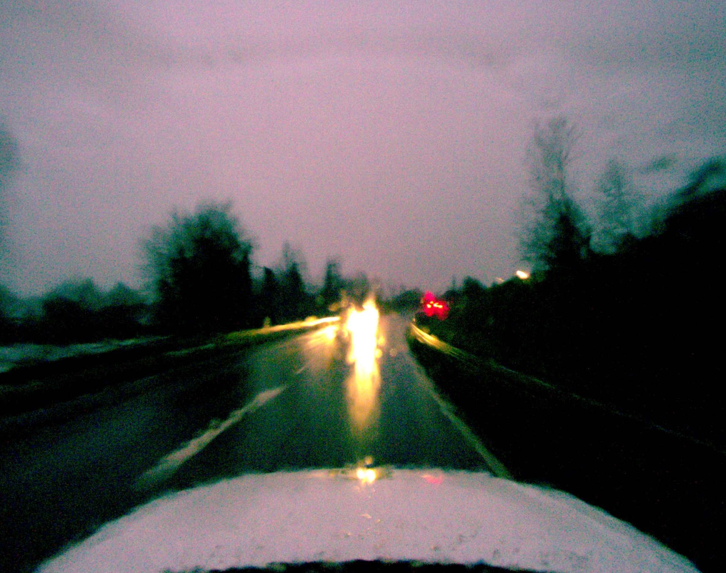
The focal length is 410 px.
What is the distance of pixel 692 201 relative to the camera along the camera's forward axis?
1431 centimetres

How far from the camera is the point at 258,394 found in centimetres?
753

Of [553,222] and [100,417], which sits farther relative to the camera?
[553,222]

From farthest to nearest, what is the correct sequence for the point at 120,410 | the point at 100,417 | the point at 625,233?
1. the point at 625,233
2. the point at 120,410
3. the point at 100,417

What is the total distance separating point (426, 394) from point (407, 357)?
6.14m

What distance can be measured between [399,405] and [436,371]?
4416 mm

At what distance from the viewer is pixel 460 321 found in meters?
30.7

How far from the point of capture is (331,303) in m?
53.2

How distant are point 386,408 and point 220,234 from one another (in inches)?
802

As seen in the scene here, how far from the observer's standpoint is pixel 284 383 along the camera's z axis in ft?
28.1

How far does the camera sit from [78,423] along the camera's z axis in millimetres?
5428

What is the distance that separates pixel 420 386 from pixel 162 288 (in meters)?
41.0

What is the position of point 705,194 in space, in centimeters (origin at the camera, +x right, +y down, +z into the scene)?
(1147, -302, 1414)

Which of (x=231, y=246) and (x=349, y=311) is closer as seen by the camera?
(x=231, y=246)

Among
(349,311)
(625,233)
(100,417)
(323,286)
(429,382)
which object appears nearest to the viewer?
(100,417)

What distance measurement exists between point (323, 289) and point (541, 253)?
29409 millimetres

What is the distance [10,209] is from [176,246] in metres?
31.9

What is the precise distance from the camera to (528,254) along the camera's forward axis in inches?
1316

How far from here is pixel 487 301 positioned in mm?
29362

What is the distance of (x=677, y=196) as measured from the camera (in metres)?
14.9

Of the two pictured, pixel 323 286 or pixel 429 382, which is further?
pixel 323 286

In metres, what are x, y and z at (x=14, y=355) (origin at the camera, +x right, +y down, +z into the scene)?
(-18.04, 3.54, 20.51)

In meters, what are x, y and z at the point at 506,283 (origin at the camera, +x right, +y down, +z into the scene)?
(10.32, -0.12, 29.75)
